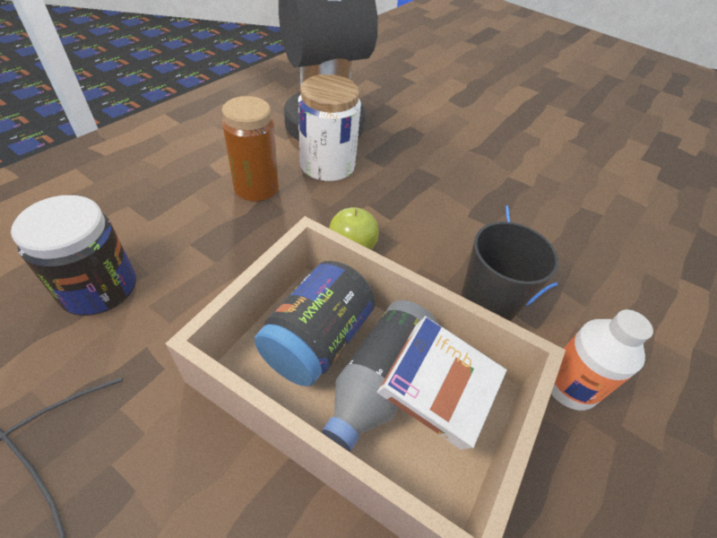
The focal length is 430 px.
distance from camera to the jar @ [328, 126] (centimetres)	57
the bottle @ [601, 359] z distance from camera (centimetres)	38
depth reading for the surface at [502, 285] (centimetres)	41
